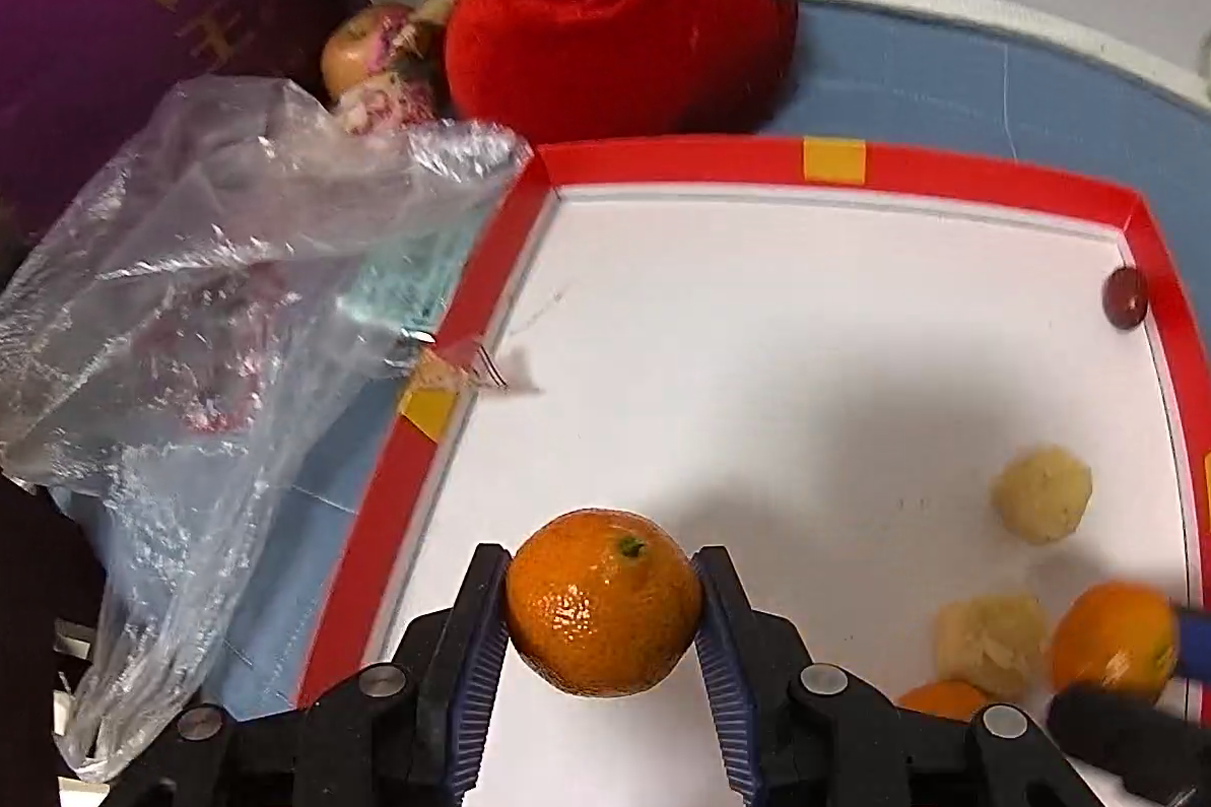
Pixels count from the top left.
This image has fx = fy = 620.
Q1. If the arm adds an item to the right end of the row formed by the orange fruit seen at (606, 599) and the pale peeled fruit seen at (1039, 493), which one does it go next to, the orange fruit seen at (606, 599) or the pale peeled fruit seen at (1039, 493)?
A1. the pale peeled fruit

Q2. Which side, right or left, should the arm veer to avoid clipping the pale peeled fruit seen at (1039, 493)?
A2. left

